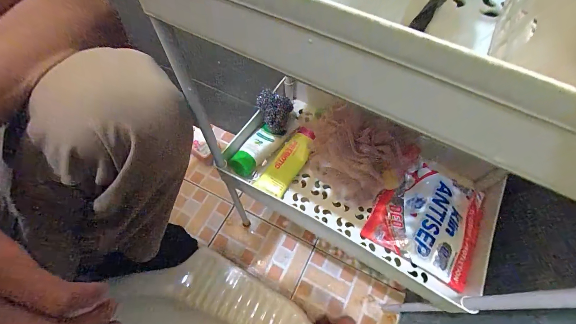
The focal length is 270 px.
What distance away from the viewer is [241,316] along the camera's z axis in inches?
19.33

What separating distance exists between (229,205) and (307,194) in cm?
29.3

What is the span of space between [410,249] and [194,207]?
46.9cm

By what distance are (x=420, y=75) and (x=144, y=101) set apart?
0.853 feet

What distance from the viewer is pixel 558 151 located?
0.355 feet

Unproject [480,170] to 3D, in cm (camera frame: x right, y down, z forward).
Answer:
(29.0, 1.3, 41.0)

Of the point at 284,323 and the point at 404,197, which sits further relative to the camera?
the point at 284,323

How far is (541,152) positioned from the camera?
0.111 m

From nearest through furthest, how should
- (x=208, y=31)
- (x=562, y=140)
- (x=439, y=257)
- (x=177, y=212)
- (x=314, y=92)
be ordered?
(x=562, y=140) < (x=208, y=31) < (x=439, y=257) < (x=314, y=92) < (x=177, y=212)

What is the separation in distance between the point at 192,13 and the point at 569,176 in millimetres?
195

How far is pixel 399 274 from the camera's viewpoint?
0.316 metres

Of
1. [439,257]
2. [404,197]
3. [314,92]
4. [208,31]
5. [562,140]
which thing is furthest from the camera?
[314,92]

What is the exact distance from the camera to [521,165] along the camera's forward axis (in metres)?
0.119

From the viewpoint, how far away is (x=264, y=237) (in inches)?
23.51

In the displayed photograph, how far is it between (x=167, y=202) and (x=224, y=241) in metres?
0.293

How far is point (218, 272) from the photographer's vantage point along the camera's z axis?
51.1 centimetres

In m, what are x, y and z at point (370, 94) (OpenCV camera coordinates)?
(0.040, -0.032, 0.131)

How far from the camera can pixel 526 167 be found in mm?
119

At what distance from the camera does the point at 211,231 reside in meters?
0.598

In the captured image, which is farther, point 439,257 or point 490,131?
point 439,257

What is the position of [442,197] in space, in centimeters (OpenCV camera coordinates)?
(20.7, 4.8, 36.3)

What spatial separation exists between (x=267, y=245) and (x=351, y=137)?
345mm
